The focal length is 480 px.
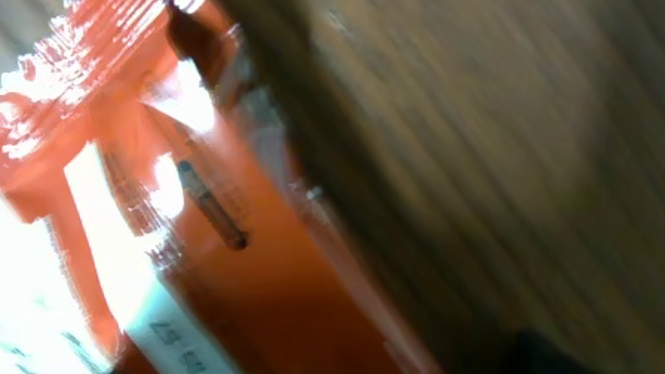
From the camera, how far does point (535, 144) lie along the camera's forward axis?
3.46 inches

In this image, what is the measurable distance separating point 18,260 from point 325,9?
0.07 m

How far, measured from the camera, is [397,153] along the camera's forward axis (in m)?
0.09

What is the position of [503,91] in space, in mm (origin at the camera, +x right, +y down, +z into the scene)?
(30, -17, 86)

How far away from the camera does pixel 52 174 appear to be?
0.223 feet

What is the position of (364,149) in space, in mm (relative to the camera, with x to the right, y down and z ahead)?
(6, -7, 88)

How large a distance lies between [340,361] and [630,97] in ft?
0.22

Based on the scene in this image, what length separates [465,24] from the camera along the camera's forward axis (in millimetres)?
84

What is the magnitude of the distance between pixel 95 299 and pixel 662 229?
0.328 feet

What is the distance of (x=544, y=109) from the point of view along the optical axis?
0.09m

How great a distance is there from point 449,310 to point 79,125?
0.07 metres

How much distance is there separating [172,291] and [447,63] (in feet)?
0.19

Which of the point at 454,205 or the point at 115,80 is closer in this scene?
the point at 115,80

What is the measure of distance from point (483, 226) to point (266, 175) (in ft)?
0.15

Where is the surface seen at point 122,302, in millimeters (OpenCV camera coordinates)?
(-29, 16, 66)

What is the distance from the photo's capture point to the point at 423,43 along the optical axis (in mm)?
84

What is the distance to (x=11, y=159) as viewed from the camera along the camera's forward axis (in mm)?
70

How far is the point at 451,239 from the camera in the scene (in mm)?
92

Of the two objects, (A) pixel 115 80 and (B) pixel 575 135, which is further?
(B) pixel 575 135

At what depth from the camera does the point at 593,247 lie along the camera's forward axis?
0.303 ft
